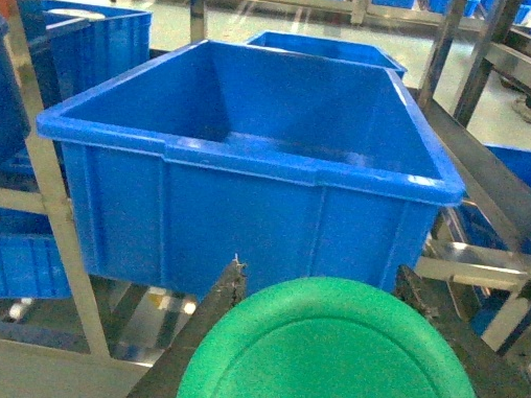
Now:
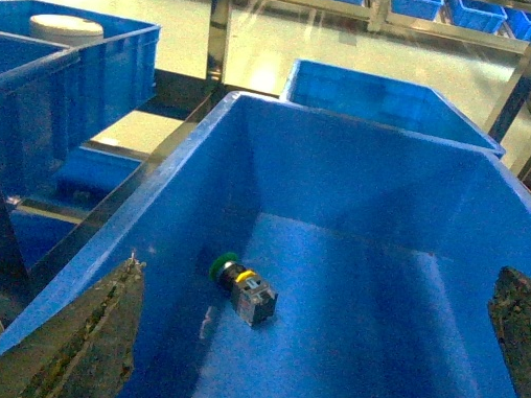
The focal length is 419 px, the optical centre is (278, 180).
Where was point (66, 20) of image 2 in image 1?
[74, 11]
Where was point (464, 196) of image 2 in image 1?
[375, 103]
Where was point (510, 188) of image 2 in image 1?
[392, 81]
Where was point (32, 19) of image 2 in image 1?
[47, 12]
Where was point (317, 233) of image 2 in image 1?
[272, 142]
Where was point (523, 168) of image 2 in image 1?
[457, 106]
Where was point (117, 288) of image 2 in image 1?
on the gripper
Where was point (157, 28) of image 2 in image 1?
[148, 14]
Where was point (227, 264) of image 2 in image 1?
hidden
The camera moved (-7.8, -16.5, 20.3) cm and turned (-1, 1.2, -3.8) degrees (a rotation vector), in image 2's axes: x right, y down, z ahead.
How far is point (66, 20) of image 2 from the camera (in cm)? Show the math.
Same point in image 1: (74, 11)
Lens distortion: small
Corrected for the turn = (74, 11) rotated by (1, -1.2, 3.8) degrees = (74, -13)
Shift in y = -13 - 20 = -33 px
Pixels from centre = -13 - 180 = -193 px
Depth = (focal length · move down - pixels from centre · move ahead) / shift = (419 · (-16.5) - (-193) · 20.3) / (-33) = (-6913.5 - (-3917.9)) / (-33) = -2995.6 / (-33) = 90.8 cm
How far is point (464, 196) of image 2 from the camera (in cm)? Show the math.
Same point in image 1: (375, 103)
Lens distortion: small
Corrected for the turn = (375, 103) rotated by (1, -1.2, 3.8) degrees = (371, 102)
Shift in y = 102 - 196 = -94 px
Pixels from centre = 102 - 180 = -78 px
Depth = (focal length · move down - pixels from centre · move ahead) / shift = (419 · (-16.5) - (-78) · 20.3) / (-94) = (-6913.5 - (-1583.4)) / (-94) = -5330.1 / (-94) = 56.7 cm
